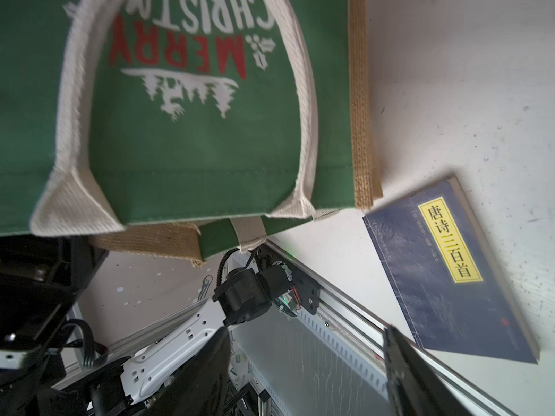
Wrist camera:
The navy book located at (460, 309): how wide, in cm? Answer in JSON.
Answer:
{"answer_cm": 13.2}
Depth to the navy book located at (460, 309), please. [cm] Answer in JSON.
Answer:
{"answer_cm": 27.1}
